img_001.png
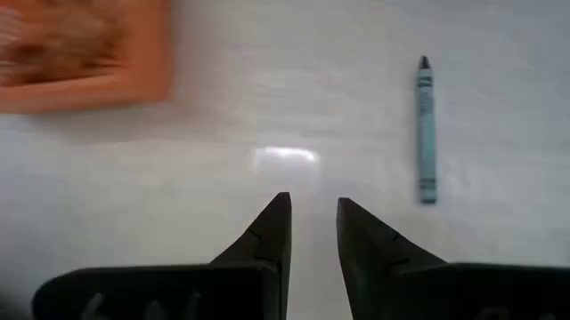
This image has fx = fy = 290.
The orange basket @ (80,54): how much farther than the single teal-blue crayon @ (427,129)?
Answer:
37 millimetres
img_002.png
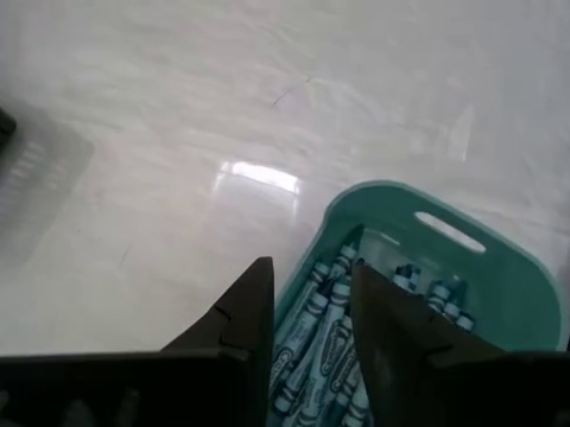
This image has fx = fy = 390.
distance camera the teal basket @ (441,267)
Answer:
201 millimetres
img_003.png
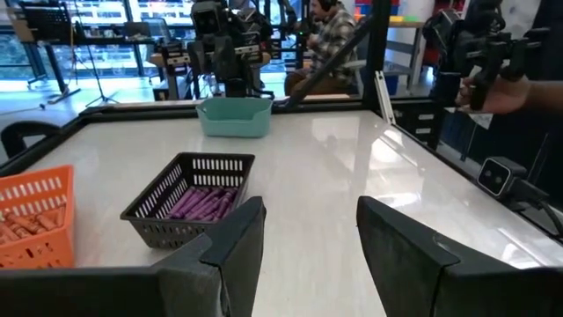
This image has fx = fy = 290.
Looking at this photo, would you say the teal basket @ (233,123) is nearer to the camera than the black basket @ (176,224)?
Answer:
Nope
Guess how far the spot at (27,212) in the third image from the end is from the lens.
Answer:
226 millimetres
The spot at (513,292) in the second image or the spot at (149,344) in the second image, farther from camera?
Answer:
The spot at (149,344) in the second image
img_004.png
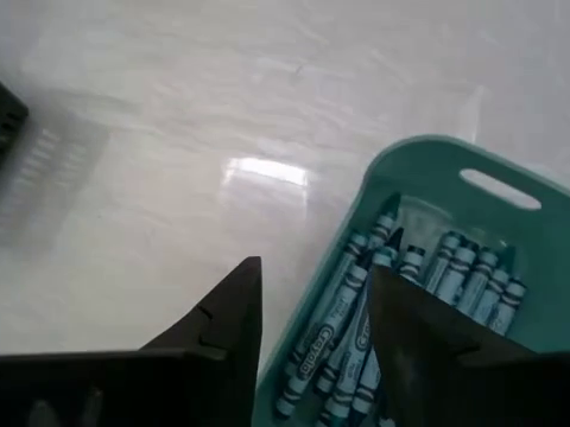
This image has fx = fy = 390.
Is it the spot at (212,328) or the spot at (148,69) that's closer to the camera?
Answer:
The spot at (212,328)
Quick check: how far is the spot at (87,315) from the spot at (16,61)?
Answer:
169 millimetres
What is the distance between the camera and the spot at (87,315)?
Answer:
212 millimetres
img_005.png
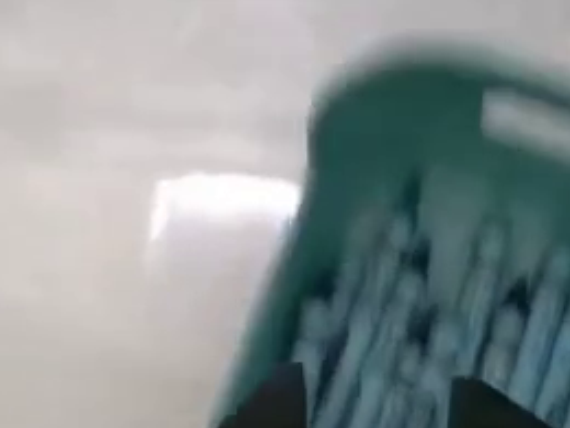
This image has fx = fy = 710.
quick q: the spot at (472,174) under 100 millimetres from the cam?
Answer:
Nope
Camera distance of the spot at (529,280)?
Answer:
186 millimetres
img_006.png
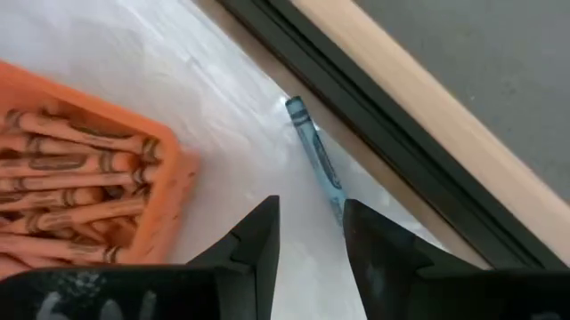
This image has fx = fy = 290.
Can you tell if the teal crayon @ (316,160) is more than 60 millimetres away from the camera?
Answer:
Yep
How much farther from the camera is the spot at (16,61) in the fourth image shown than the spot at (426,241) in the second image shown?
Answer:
49 millimetres
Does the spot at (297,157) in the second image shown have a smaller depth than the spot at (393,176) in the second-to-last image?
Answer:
Nope
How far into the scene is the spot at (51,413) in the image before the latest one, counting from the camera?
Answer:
204 millimetres
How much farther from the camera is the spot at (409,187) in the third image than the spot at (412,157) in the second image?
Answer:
225 millimetres
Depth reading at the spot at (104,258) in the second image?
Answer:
224 millimetres
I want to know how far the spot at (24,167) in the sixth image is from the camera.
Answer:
133 millimetres
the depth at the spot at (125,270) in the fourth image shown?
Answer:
214 millimetres
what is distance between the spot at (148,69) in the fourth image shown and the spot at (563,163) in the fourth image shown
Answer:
239 millimetres
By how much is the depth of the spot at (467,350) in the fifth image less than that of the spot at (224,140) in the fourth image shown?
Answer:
38 millimetres
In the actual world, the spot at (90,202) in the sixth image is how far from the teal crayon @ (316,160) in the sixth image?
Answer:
111 millimetres
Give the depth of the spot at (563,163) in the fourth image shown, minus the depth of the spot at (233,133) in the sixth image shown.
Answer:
45 millimetres
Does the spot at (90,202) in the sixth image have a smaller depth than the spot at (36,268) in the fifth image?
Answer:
Yep
